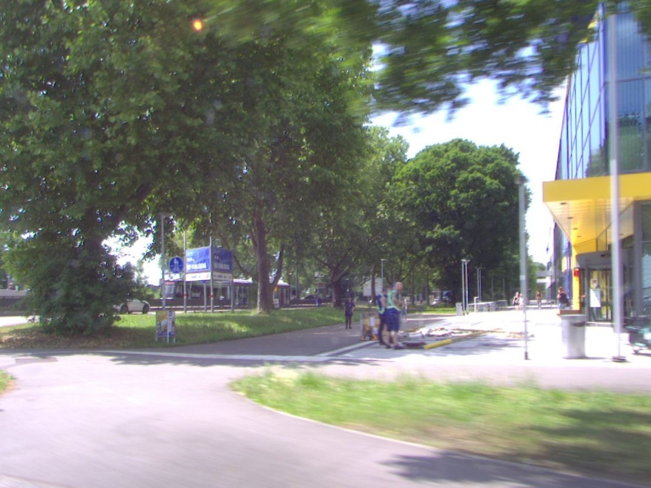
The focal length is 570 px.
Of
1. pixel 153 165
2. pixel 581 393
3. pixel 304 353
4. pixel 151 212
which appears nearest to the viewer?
pixel 581 393

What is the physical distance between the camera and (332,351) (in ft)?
52.3

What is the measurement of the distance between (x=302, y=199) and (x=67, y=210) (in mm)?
19240

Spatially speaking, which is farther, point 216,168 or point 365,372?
point 216,168

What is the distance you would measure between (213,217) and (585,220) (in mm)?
17194

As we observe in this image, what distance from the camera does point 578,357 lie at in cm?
1293

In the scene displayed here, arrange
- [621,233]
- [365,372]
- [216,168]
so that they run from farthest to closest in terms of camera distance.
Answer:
1. [216,168]
2. [621,233]
3. [365,372]

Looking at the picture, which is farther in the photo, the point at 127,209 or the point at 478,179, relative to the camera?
the point at 478,179

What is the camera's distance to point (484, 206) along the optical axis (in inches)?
2167

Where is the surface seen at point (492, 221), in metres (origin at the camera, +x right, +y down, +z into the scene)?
(16.41, -2.07, 56.09)

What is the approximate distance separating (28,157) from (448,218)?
44.1 m

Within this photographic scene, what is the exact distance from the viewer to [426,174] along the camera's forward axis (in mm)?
70114

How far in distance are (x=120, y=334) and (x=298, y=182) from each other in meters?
12.0

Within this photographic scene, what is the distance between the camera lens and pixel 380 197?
5942 cm

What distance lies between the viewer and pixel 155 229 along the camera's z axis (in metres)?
25.5

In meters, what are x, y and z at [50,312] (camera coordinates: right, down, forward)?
(-9.29, 2.23, 18.82)

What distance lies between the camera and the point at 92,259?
63.4 ft

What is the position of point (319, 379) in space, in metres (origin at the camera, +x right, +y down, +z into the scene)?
(-0.10, 2.07, 8.84)

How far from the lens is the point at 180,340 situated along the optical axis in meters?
21.2

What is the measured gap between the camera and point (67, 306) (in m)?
18.8

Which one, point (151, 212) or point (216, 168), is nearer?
point (216, 168)

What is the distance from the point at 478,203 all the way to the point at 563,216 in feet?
104

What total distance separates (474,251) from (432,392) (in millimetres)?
53540
